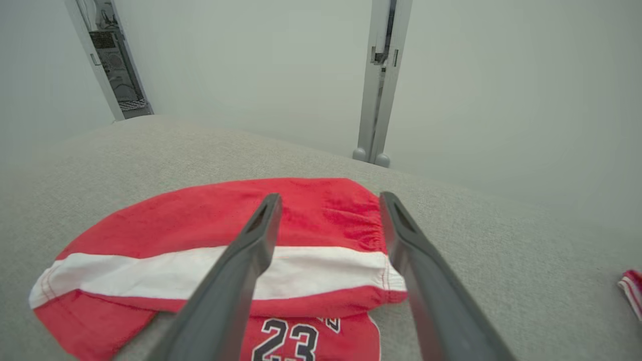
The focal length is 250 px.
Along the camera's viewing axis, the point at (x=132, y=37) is ninety-two centimetres out.
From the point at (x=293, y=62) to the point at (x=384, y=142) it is thirty-three centimetres.
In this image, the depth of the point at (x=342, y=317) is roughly sixteen centimetres.
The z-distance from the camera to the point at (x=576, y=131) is forty-eight centimetres.
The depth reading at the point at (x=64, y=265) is twenty centimetres.
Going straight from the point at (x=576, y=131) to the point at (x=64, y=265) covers eighty centimetres.
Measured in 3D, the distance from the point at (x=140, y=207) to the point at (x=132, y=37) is one hundred four centimetres.
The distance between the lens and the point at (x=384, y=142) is sixty-eight centimetres.
